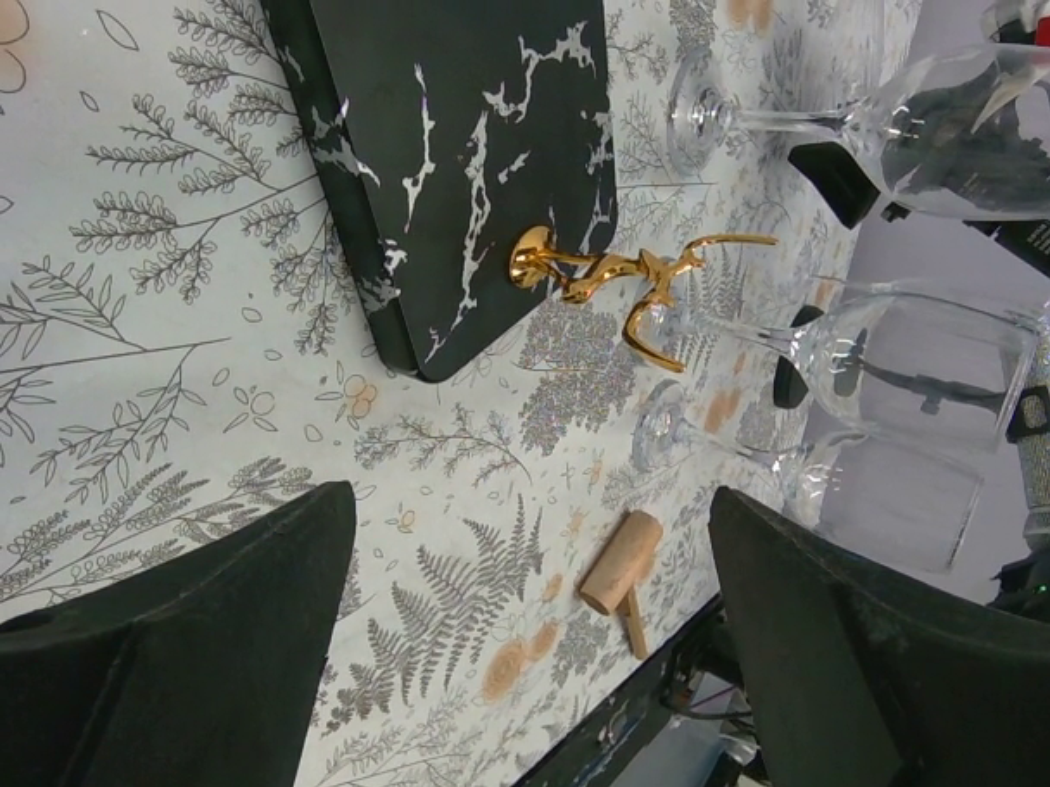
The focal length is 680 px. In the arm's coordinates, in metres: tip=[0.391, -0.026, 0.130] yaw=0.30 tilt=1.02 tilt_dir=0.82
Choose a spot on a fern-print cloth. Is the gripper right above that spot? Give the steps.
Fern-print cloth: at (156, 346)
Spot straight below the gripper: (240, 388)
Offset right in the picture ≈ -0.022 m
Offset up in the picture ≈ 0.019 m
Picture right, in the arm's axes = (cos(yaw), sin(yaw)) = (cos(0.30), sin(0.30)) = (0.955, 0.296)
Picture up, in the arm's axes = (-sin(yaw), cos(yaw)) = (-0.296, 0.955)
Move = offset right * picture right + offset up * picture up = -0.022 * (0.955, 0.296) + 0.019 * (-0.296, 0.955) = (-0.027, 0.012) m
New position = tip + move = (0.391, -0.026) + (-0.027, 0.012) = (0.364, -0.014) m
Length of the move = sqrt((-0.027)^2 + 0.012^2) = 0.030 m
Lined up (within 0.02 m)? 0.030 >= 0.02, so no
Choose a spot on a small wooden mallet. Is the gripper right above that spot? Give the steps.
Small wooden mallet: at (619, 561)
Spot straight below the gripper: (240, 388)
Offset right in the picture ≈ 0.232 m
Offset up in the picture ≈ -0.200 m
Picture right, in the arm's axes = (cos(yaw), sin(yaw)) = (cos(0.30), sin(0.30)) = (0.955, 0.296)
Picture up, in the arm's axes = (-sin(yaw), cos(yaw)) = (-0.296, 0.955)
Move = offset right * picture right + offset up * picture up = 0.232 * (0.955, 0.296) + (-0.200) * (-0.296, 0.955) = (0.281, -0.122) m
New position = tip + move = (0.391, -0.026) + (0.281, -0.122) = (0.672, -0.148) m
Length of the move = sqrt(0.281^2 + (-0.122)^2) = 0.306 m
Lined up (within 0.02 m)? 0.306 >= 0.02, so no
